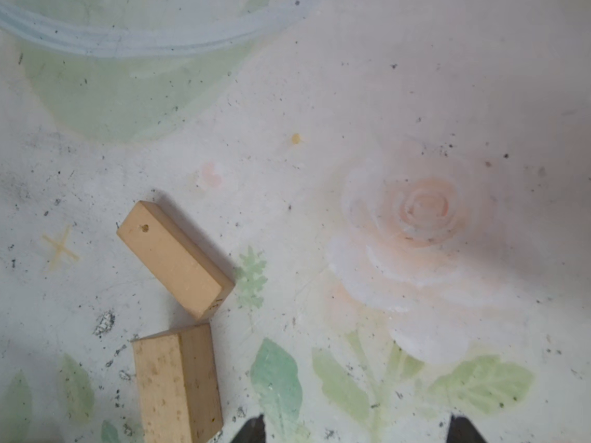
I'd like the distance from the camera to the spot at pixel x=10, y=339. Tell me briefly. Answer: It's about 0.277 metres away.
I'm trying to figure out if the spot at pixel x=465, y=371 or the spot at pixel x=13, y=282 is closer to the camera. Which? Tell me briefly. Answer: the spot at pixel x=465, y=371
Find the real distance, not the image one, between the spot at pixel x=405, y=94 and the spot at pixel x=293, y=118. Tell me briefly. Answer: Approximately 0.067 metres.
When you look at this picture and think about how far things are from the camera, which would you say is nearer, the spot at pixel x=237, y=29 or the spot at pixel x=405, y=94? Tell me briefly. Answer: Looks like the spot at pixel x=405, y=94.
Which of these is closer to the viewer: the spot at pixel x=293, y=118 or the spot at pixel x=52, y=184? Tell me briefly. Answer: The spot at pixel x=293, y=118 is nearer the lens.
